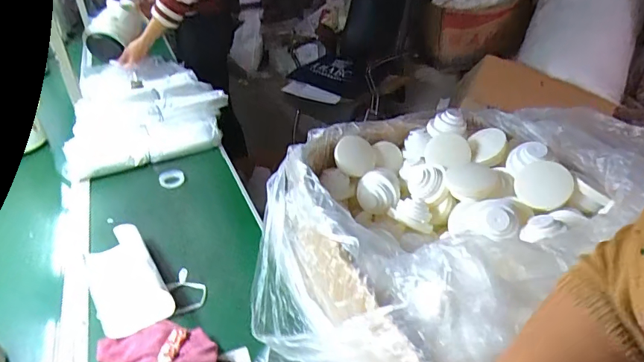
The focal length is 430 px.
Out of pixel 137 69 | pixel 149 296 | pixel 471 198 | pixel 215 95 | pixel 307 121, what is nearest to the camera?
pixel 149 296

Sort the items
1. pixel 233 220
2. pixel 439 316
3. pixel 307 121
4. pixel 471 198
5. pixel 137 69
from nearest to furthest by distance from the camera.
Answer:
pixel 439 316 → pixel 471 198 → pixel 233 220 → pixel 137 69 → pixel 307 121

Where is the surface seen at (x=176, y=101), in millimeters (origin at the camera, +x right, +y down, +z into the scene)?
(-430, -234, 1280)

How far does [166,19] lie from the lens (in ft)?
5.185

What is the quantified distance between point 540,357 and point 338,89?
79.99 inches

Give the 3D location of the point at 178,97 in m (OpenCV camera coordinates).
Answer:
(-0.431, -0.252, 1.303)

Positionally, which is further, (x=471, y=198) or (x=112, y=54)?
(x=112, y=54)

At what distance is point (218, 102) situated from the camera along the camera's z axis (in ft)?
4.441

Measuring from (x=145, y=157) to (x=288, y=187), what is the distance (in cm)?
49.4

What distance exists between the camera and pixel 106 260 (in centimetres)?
78.9

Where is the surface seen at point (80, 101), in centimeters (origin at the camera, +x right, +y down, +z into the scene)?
(-69.4, -22.8, 124.8)

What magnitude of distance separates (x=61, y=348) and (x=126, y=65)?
1254mm

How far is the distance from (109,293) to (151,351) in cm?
15.7

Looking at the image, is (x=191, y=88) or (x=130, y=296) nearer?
(x=130, y=296)

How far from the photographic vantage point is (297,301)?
697mm

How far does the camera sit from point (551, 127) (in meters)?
0.887

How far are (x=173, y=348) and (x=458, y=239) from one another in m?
0.432

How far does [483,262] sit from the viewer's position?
48.6 cm

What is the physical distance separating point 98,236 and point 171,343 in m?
0.341

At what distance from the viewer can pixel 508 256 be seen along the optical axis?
49.0cm

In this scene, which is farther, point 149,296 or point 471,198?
point 471,198

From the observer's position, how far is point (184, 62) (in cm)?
184.9

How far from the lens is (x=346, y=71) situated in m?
2.249
